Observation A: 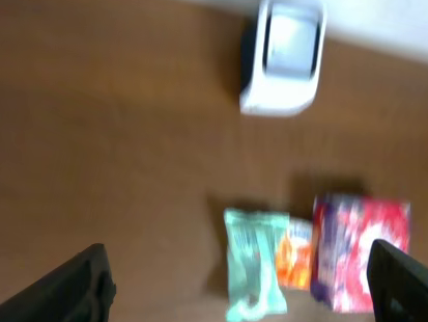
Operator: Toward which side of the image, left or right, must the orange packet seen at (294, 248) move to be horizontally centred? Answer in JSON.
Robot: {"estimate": "left"}
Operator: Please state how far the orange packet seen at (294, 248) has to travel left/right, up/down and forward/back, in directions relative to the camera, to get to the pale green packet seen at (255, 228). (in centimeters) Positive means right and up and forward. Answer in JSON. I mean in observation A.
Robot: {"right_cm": -4.6, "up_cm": 2.5, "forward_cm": -0.7}
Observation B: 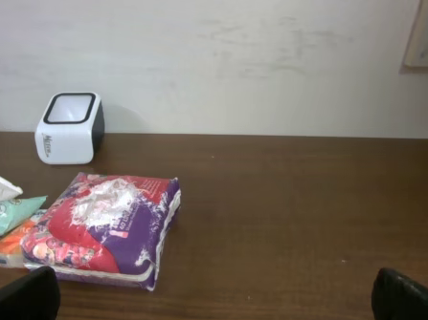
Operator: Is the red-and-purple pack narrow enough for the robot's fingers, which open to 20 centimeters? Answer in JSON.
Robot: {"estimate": true}
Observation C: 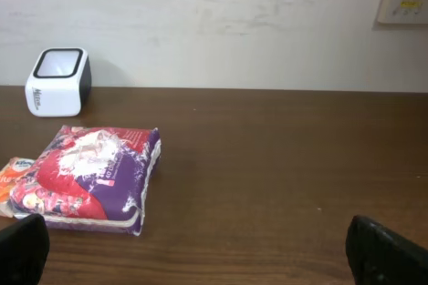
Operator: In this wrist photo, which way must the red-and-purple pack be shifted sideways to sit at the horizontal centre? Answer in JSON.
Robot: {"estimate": "right"}
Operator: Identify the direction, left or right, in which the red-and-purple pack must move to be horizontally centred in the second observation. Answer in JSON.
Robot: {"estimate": "right"}
